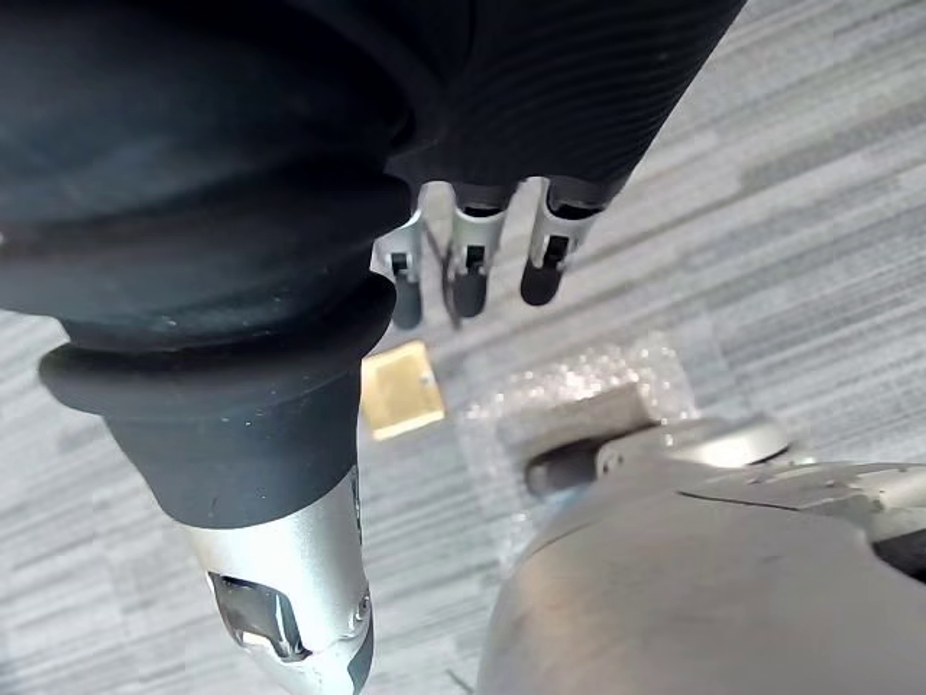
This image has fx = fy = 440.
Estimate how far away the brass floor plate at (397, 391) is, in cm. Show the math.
Physical size ≈ 11.8 cm
Opposite edges: (385, 352), (410, 429)
Size in pixels = √((410 - 385)² + (429 - 352)²) = 81 px
Distance = focal length · physical size / size in pixels = 440 · 11.8 / 81 = 64.1 cm
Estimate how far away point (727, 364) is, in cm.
56.9
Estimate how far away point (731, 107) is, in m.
0.591
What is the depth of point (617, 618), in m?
0.147
